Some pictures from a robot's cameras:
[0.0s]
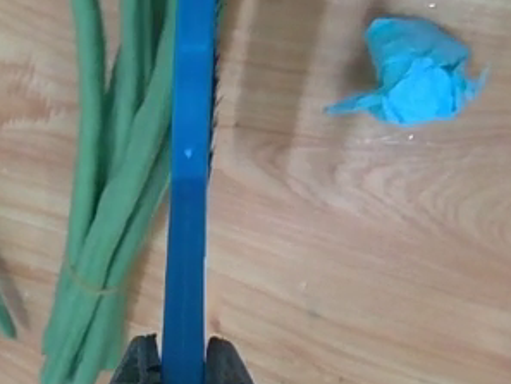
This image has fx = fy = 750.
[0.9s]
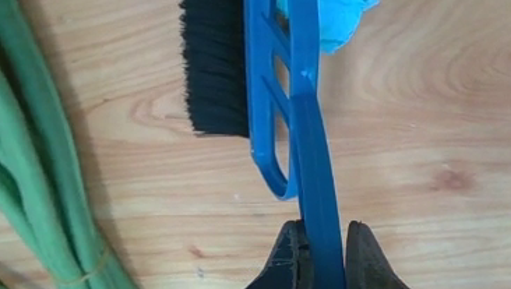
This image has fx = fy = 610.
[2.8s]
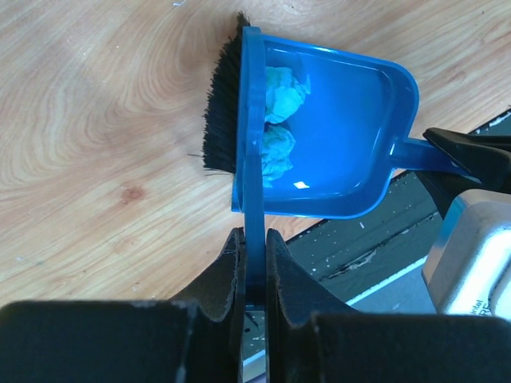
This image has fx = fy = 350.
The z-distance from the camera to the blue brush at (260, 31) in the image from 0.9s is seven inches.
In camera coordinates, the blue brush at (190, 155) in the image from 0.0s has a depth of six inches.
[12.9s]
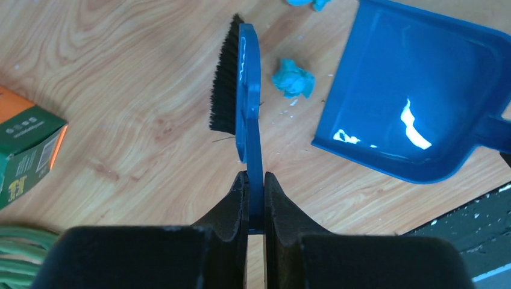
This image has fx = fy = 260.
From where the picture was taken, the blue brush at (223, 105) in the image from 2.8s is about nine inches away.
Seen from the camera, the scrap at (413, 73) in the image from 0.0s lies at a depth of nine inches.
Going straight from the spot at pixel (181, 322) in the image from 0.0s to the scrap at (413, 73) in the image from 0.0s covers six inches.
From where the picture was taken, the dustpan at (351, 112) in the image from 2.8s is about nine inches away.
